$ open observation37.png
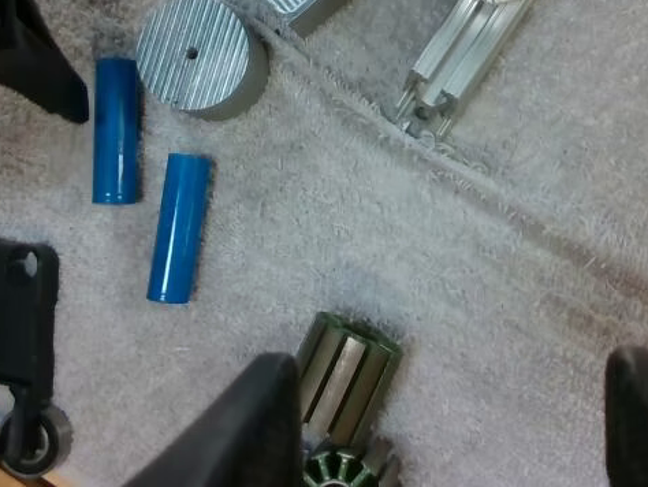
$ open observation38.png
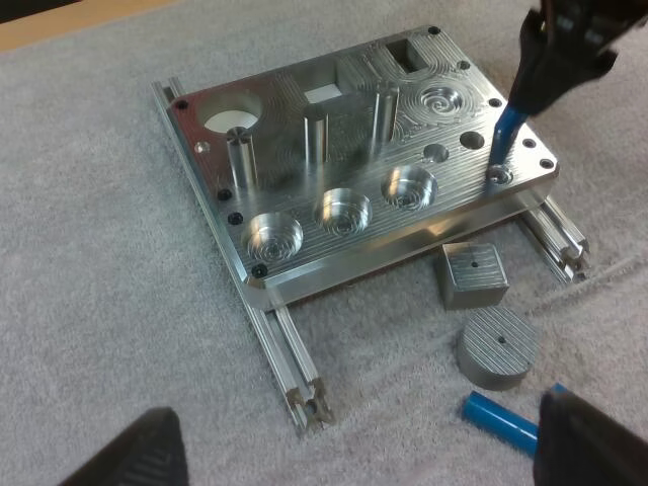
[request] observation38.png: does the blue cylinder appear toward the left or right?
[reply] Right.
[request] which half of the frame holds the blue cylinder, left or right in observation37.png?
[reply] Left.
